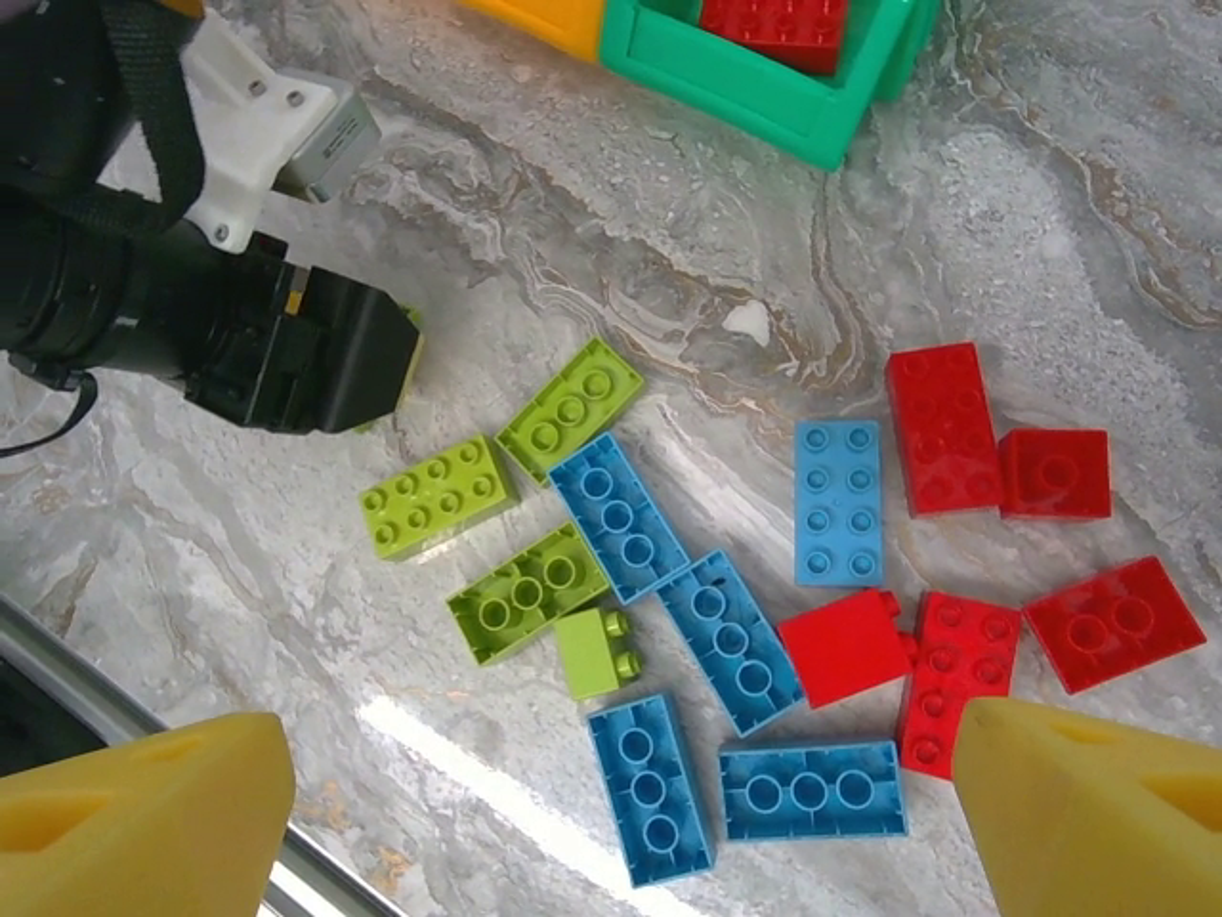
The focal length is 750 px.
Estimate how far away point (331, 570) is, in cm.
34.7
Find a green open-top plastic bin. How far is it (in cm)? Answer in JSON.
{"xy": [655, 46], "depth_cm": 31.5}
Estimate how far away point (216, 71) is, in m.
0.235
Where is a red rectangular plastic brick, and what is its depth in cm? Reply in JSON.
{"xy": [1117, 621], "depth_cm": 25.5}
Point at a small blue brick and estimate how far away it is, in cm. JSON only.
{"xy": [638, 744], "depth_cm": 28.5}
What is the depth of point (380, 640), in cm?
33.5
